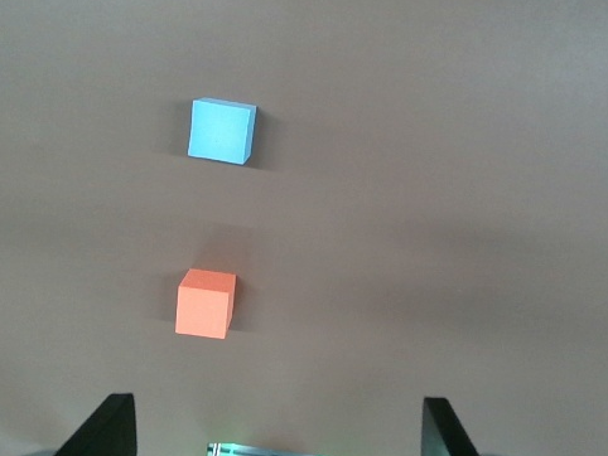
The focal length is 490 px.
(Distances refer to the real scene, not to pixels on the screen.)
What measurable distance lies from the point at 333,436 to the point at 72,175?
0.504 m

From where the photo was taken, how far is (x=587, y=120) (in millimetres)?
572

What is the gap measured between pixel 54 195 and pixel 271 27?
1.089ft

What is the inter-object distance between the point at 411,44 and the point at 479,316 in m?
0.362

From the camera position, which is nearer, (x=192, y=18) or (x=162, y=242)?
(x=192, y=18)

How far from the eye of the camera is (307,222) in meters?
0.612

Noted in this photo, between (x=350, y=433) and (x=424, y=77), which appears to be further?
(x=350, y=433)

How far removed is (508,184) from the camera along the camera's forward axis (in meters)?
0.596

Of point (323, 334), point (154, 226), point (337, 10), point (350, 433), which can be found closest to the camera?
point (337, 10)

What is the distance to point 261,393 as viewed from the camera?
0.688m

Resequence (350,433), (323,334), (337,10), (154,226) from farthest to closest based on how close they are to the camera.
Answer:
(350,433) → (323,334) → (154,226) → (337,10)

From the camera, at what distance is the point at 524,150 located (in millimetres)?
584

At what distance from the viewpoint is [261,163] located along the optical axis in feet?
1.937

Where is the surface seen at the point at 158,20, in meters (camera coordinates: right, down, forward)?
(-0.161, -0.230, 0.543)

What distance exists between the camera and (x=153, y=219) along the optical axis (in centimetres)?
61.2

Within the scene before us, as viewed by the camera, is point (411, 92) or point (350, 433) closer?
point (411, 92)

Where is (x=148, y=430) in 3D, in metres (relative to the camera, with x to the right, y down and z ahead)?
(-0.225, 0.293, 0.707)

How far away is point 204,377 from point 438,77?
0.496 meters

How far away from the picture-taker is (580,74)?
55.7cm

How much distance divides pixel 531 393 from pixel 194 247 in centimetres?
51.5

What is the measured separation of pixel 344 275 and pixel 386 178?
13.6cm

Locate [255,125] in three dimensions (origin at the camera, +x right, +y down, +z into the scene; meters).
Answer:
(-0.057, -0.121, 0.576)

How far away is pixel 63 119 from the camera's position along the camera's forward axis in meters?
0.575
